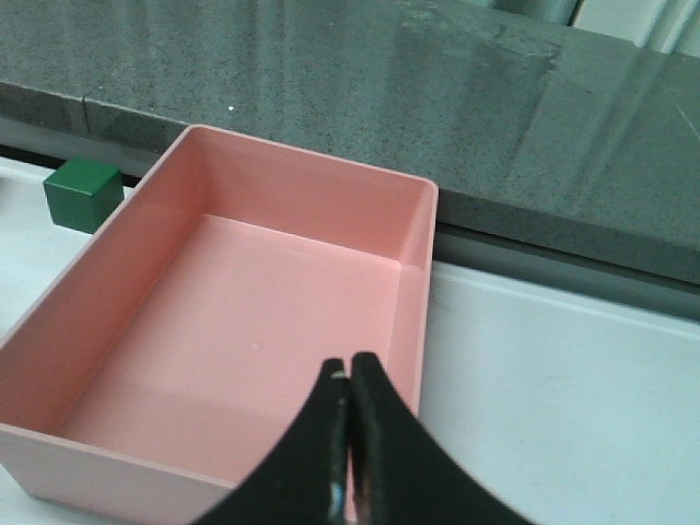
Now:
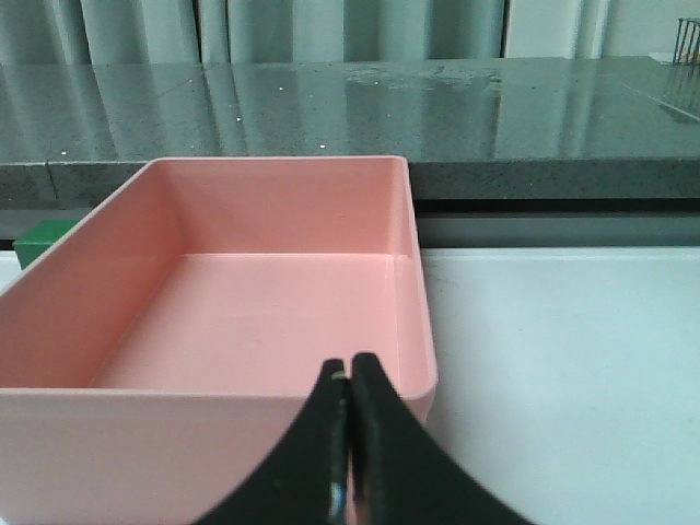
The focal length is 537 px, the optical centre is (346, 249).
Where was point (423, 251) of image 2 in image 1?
[431, 262]
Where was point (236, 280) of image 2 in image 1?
[250, 261]
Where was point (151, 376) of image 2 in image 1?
[161, 362]
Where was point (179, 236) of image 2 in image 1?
[203, 199]
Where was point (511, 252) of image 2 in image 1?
[512, 283]
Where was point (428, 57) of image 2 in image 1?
[492, 6]
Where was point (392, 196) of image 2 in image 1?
[415, 214]
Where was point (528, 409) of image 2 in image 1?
[483, 471]
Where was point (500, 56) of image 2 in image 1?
[569, 22]
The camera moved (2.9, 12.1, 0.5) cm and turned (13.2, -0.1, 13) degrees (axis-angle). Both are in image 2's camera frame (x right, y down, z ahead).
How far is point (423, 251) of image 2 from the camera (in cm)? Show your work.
In image 1: (431, 262)
Lens distortion: small
Without the rotation = (431, 262) rotated by (-13.2, 0.1, -13) degrees = (449, 367)
Parallax in y = 367 - 251 = 116 px
Pixels from centre = 367 - 249 = 118 px
Depth = (focal length * move down - pixels from centre * move ahead) / parallax = (537 * 12.1 - 118 * 0.5) / 116 = (6497.7 - 59) / 116 = 6438.7 / 116 = 55.5 cm
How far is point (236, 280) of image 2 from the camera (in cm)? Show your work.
In image 1: (250, 261)
Lens distortion: small
Without the rotation = (250, 261) rotated by (-13.2, 0.1, -13) degrees = (267, 409)
Parallax in y = 409 - 280 = 129 px
Pixels from centre = 409 - 249 = 160 px
Depth = (focal length * move down - pixels from centre * move ahead) / parallax = (537 * 12.1 - 160 * 0.5) / 129 = (6497.7 - 80) / 129 = 6417.7 / 129 = 49.7 cm
